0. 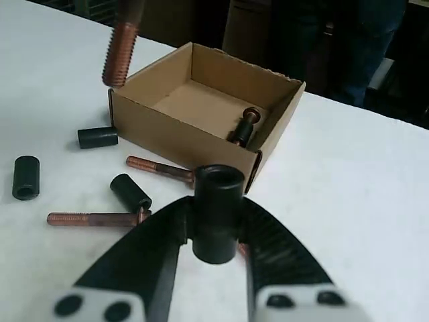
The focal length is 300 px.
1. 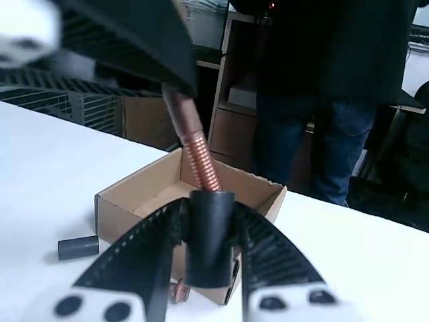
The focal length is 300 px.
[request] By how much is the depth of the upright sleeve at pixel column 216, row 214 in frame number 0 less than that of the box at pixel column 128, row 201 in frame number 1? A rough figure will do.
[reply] 8 in
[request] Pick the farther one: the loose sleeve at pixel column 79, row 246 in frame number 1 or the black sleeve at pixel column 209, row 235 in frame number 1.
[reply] the loose sleeve
